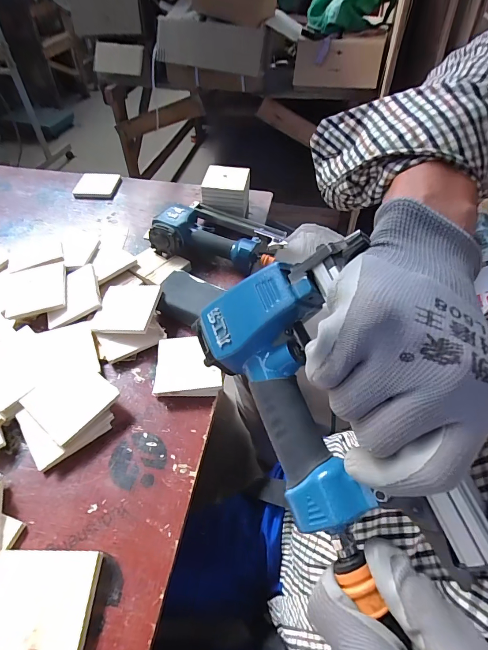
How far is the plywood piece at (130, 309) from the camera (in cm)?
54.9
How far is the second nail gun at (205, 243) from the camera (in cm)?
65.8
